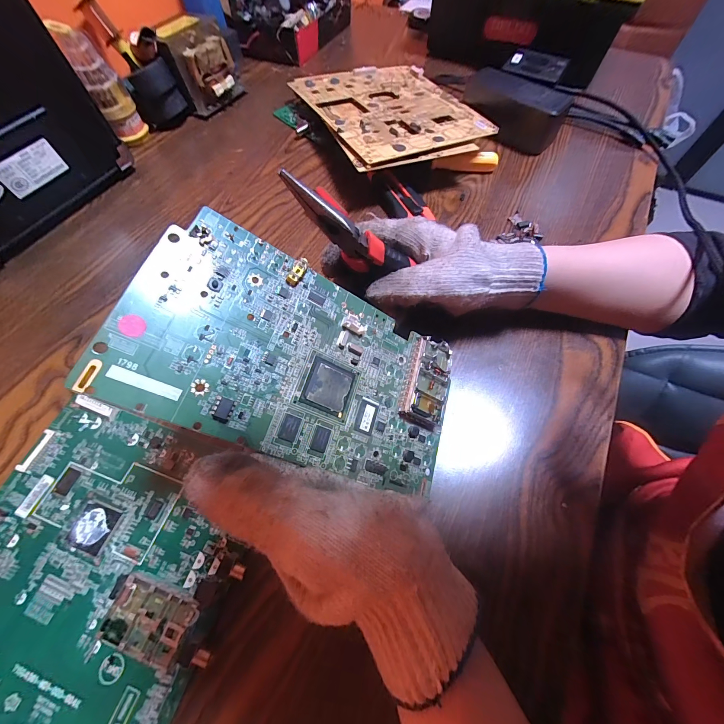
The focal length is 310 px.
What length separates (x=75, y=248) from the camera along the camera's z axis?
34.0 centimetres

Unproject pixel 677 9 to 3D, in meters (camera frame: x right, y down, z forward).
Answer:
(0.671, -0.750, 0.658)

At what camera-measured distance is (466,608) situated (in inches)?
5.66

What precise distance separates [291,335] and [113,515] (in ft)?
0.631

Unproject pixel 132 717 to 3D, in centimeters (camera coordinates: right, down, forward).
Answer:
(-12.9, 20.1, 17.4)

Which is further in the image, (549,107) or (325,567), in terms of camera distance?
(549,107)

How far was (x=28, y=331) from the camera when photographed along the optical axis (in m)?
0.292

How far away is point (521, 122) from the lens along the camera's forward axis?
0.378 meters

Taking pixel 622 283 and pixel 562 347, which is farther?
pixel 562 347

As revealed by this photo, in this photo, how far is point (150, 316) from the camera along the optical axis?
0.452ft

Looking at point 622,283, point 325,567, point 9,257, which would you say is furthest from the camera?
point 9,257

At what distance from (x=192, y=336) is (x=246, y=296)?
33mm

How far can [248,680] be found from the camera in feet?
0.598

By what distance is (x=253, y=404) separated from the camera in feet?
0.500

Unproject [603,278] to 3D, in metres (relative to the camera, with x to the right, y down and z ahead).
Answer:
(0.194, -0.067, 0.249)

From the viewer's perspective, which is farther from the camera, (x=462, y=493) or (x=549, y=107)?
(x=549, y=107)

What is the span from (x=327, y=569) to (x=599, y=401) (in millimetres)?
261

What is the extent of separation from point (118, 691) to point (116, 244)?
384 millimetres

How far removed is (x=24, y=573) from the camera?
0.205 metres

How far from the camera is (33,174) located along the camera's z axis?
1.036 feet

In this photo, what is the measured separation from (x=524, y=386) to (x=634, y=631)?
273 millimetres

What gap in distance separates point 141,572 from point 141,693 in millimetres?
61

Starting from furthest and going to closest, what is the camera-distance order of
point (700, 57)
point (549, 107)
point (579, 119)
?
point (700, 57) > point (579, 119) > point (549, 107)
